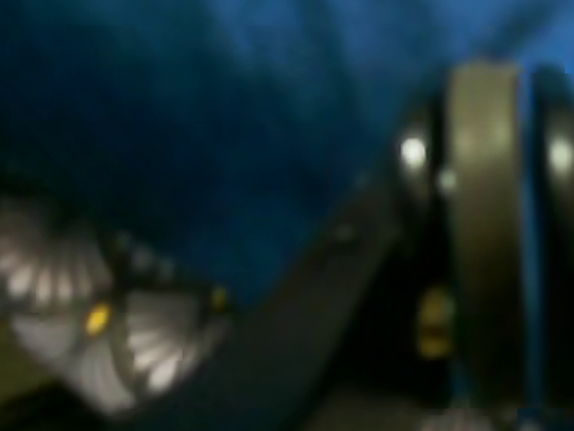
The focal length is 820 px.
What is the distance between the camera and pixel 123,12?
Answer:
From the viewpoint of this photo, pixel 123,12 is 18.0 cm away.
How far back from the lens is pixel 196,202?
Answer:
The camera is separated from pixel 196,202 by 18.9 cm.
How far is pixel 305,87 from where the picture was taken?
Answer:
In this image, the depth of pixel 305,87 is roughly 17.6 cm.
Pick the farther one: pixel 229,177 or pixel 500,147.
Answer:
Comparing pixel 500,147 and pixel 229,177, the more distant object is pixel 229,177.
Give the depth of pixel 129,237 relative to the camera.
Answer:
In camera coordinates, pixel 129,237 has a depth of 20.5 cm.
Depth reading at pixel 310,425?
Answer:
Measured from the camera, pixel 310,425 is 6.7 cm away.
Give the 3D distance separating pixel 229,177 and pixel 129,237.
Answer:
Pixel 229,177 and pixel 129,237 sit about 3.4 cm from each other.
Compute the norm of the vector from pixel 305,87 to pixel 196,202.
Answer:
As the crow flies, pixel 305,87 to pixel 196,202 is 3.5 cm.
